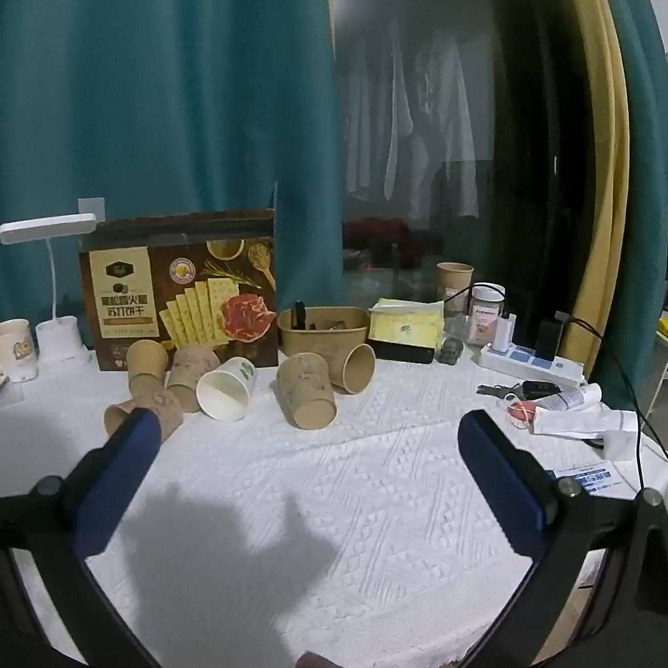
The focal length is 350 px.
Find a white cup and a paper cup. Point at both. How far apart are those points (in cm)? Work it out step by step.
White cup: pixel (10, 338), depth ≈ 47.7 cm
Paper cup: pixel (223, 392), depth ≈ 44.1 cm
Offset across the image ≈ 44.4 cm
Depth offset = 47.7 − 44.1 = 3.6 cm
Straight-line distance = √(offset across the image² + depth offset²) = √(44.4² + 3.6²) = 44.5 cm
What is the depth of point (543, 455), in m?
0.33
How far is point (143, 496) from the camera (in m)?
0.30
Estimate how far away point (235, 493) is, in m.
0.32
